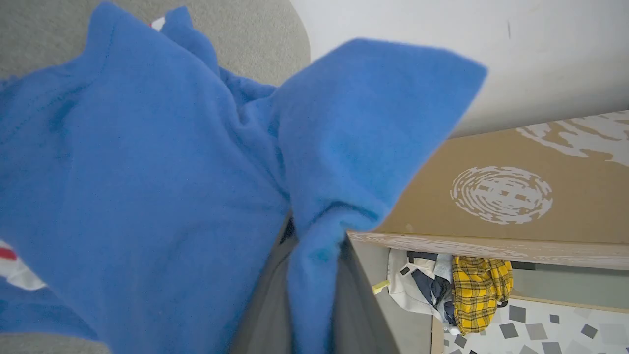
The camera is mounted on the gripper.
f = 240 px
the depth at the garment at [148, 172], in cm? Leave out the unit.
11.6
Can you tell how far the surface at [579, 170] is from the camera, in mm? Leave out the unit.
417
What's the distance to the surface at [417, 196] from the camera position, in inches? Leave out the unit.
24.1
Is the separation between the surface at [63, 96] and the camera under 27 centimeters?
Yes.
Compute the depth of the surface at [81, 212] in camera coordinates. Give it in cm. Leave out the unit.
11.0
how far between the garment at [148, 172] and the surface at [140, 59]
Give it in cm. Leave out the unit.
6.4
